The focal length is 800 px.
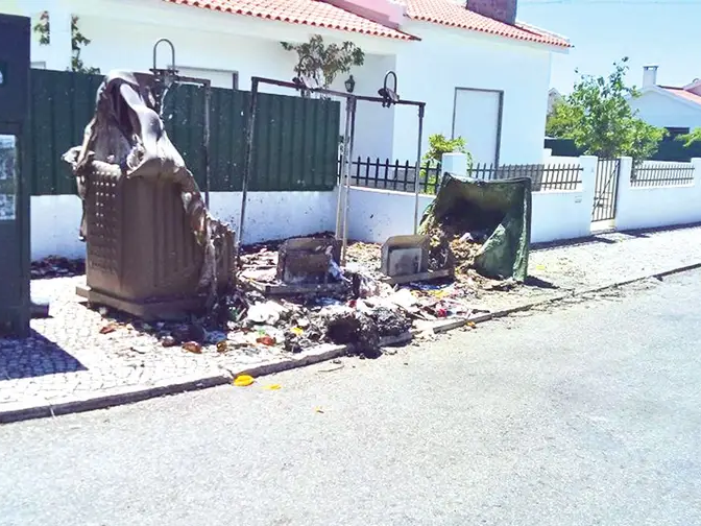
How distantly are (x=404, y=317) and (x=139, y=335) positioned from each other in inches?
97.2

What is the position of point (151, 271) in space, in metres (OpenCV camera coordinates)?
(-1.73, 0.08, 6.91)

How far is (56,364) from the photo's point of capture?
5.66m

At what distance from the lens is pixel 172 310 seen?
276 inches

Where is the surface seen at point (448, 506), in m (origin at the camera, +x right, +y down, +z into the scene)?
(0.48, 1.21, 3.96)

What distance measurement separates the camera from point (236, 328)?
7.00m

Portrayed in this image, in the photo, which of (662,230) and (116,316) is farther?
(662,230)

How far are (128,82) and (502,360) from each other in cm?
401

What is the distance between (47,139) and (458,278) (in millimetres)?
5148

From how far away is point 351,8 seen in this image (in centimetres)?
1705

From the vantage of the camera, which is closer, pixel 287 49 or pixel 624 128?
pixel 287 49

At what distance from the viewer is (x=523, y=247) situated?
10.2 m

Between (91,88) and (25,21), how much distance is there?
363 centimetres

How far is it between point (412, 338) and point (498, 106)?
13.2 m

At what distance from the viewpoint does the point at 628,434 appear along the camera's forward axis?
5134 mm

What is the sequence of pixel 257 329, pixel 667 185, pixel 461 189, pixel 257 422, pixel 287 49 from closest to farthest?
pixel 257 422 → pixel 257 329 → pixel 461 189 → pixel 287 49 → pixel 667 185

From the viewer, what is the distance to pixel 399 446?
15.5 feet

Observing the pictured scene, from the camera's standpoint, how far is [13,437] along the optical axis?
4521 mm

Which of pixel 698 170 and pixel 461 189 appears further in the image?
pixel 698 170

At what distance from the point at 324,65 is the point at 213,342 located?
10.1 meters

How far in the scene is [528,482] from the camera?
4305 millimetres

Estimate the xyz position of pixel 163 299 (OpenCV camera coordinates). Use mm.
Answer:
(-1656, 318, 7033)

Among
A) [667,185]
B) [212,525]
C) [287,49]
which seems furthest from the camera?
[667,185]
